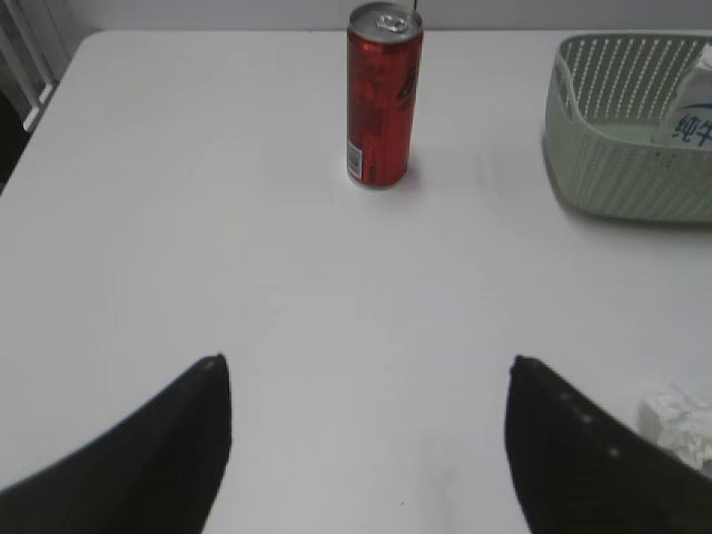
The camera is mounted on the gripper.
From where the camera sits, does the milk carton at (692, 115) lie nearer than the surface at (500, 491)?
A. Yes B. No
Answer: B
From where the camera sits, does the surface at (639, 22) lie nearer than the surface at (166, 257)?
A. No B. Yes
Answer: A
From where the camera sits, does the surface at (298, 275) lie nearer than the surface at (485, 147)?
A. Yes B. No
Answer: A
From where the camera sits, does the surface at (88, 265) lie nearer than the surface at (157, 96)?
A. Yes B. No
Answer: A
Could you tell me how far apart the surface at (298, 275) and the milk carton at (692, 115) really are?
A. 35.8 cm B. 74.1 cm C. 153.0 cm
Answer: A
